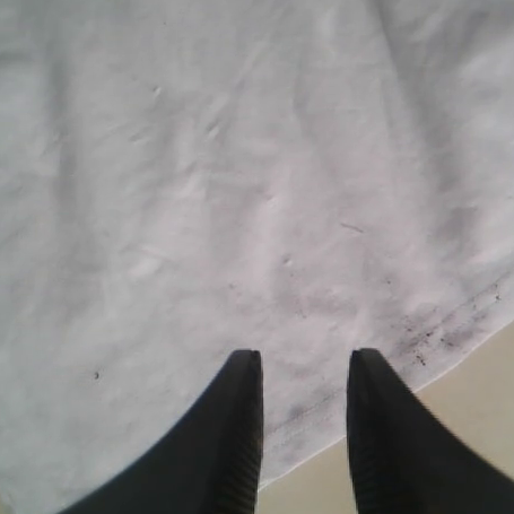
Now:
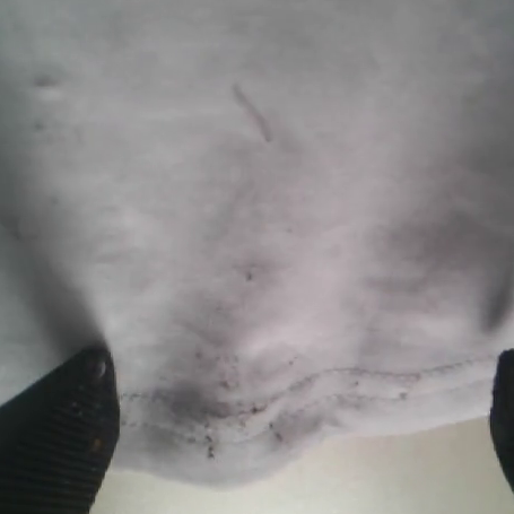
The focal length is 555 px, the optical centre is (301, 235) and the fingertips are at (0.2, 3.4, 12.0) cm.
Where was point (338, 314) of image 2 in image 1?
[441, 280]
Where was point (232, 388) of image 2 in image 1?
[413, 329]
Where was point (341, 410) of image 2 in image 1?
[478, 323]
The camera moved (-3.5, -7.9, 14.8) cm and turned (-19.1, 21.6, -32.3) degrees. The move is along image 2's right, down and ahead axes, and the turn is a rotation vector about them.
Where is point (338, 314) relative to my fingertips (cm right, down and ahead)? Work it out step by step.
Same point in image 1: (441, 280)
Lens distortion: small
With the camera's turn undone = (441, 280) rotated by (19.1, -21.6, 32.3) degrees = (245, 110)
Disparity in y = 110 - 314 = -204 px
Pixels from centre = 110 - 235 = -125 px
Depth = (focal length × move down - pixels from centre × move ahead) / disparity = (555 × (-7.9) - (-125) × 14.8) / (-204) = (-4384.5 - (-1850)) / (-204) = -2534.5 / (-204) = 12.4 cm
Right of the camera = (x - centre x) × depth / focal length = (338 - 301) × 12.4 / 555 = 0.8 cm
Down from the camera = (y - centre y) × depth / focal length = (314 - 235) × 12.4 / 555 = 1.8 cm
From the fingertips = (right, down, depth) - fingertips = (0.8, 1.8, 12.4) - (0.2, 3.4, 12.0) = (0.6, -1.6, 0.4) cm
Between the fingers? maybe
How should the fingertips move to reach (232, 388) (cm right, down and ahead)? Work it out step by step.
Same point in image 1: (413, 329)
Lens distortion: small
With the camera's turn undone = (413, 329) rotated by (19.1, -21.6, 32.3) degrees = (195, 136)
Disparity in y = 136 - 388 = -252 px
Pixels from centre = 136 - 235 = -99 px
Depth = (focal length × move down - pixels from centre × move ahead) / disparity = (555 × (-7.9) - (-99) × 14.8) / (-252) = (-4384.5 - (-1465.2)) / (-252) = -2919.3 / (-252) = 11.6 cm
Right of the camera = (x - centre x) × depth / focal length = (232 - 301) × 11.6 / 555 = -1.4 cm
Down from the camera = (y - centre y) × depth / focal length = (388 - 235) × 11.6 / 555 = 3.2 cm
From the fingertips = (right, down, depth) - fingertips = (-1.4, 3.2, 11.6) - (0.2, 3.4, 12.0) = (-1.6, -0.2, -0.4) cm
Between the fingers? yes
